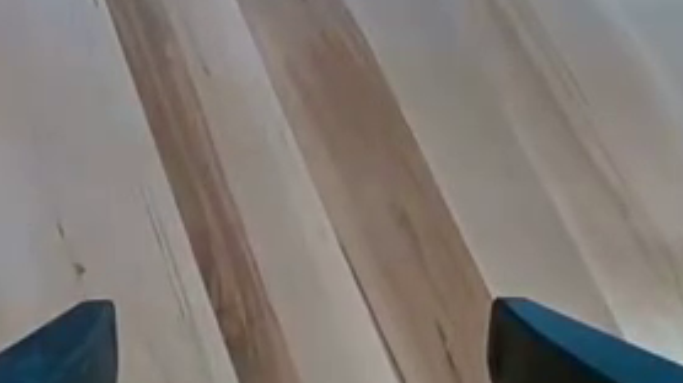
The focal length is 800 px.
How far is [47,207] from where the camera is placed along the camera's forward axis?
19.5 cm

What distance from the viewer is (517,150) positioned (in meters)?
0.28

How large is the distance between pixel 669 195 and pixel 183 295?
195 millimetres

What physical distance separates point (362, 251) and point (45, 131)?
9.5 centimetres

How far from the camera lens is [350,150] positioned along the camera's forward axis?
0.25m

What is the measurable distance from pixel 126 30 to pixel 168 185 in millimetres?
53

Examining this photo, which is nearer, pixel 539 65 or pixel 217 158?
pixel 217 158

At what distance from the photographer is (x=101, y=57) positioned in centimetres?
22.5

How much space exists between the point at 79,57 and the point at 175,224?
0.06m

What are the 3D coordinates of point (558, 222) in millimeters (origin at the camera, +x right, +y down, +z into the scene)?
(71, 10, 277)

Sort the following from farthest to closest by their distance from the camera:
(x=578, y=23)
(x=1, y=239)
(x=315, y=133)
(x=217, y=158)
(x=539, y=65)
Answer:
(x=578, y=23) > (x=539, y=65) > (x=315, y=133) > (x=217, y=158) > (x=1, y=239)

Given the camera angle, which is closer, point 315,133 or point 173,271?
point 173,271

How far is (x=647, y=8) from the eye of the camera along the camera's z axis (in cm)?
36.7

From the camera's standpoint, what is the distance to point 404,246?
0.24 meters

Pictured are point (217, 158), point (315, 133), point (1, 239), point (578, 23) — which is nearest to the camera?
point (1, 239)

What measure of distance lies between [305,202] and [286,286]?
0.03 metres

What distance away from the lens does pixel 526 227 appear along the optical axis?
26.9cm

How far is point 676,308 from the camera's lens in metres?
0.28

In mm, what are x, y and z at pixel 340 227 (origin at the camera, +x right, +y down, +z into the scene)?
(-1, 10, 234)

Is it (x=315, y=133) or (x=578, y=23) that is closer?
(x=315, y=133)

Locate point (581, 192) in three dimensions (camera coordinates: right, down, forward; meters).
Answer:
(0.082, 0.000, 0.289)

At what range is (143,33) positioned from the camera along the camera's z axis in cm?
23.6
